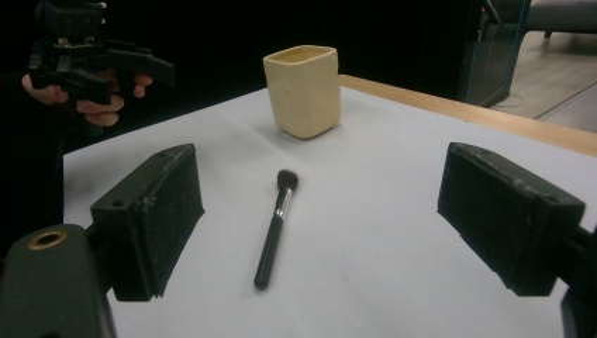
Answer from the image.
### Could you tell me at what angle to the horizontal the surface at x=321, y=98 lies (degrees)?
88

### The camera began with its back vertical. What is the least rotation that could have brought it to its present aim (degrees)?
31

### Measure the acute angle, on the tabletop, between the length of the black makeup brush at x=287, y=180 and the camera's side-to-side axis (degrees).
85

